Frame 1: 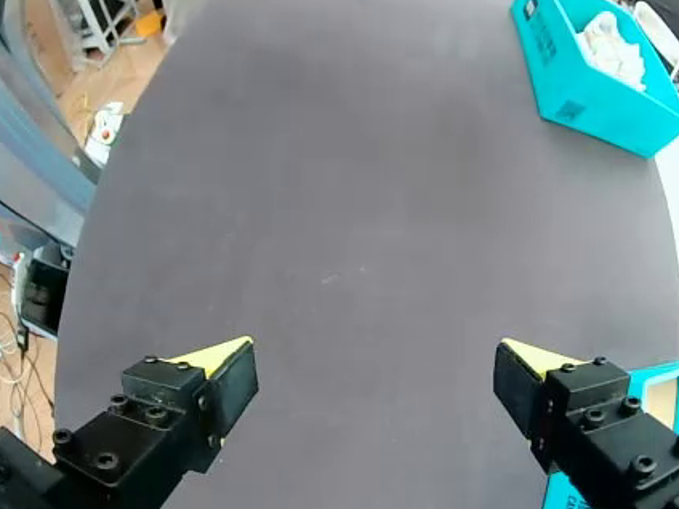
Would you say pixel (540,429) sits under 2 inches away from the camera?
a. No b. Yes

a.

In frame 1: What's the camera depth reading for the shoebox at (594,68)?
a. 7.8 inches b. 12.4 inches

b.

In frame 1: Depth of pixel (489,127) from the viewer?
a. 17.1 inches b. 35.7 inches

a.

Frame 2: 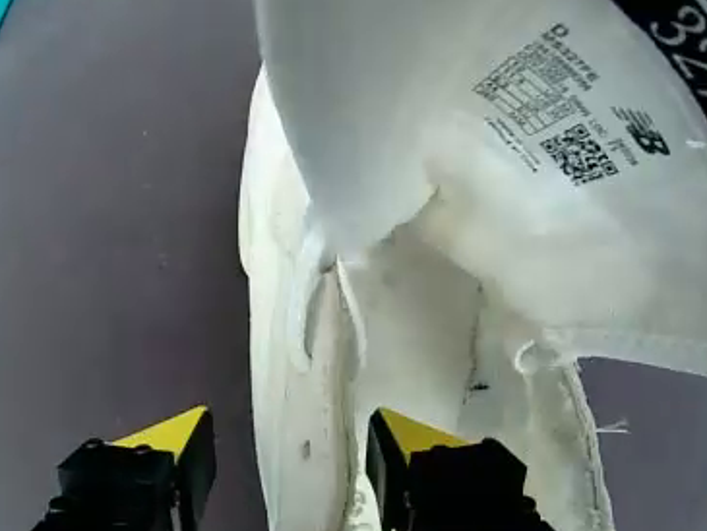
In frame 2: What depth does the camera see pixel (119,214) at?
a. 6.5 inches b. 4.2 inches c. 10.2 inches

a.

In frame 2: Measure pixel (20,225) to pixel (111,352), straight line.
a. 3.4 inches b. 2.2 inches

a.

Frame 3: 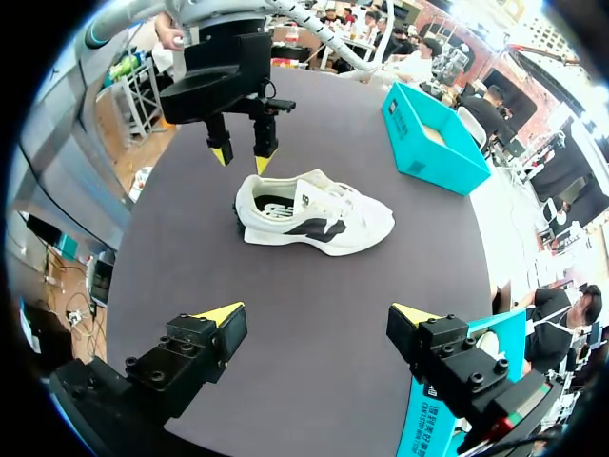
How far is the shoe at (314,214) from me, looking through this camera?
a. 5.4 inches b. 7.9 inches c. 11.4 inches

c.

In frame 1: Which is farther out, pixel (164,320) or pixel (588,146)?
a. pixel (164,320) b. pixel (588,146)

b.

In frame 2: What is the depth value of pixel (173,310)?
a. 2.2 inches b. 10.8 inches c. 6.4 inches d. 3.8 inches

c.

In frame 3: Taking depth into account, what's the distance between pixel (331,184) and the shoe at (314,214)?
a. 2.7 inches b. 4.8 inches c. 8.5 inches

a.

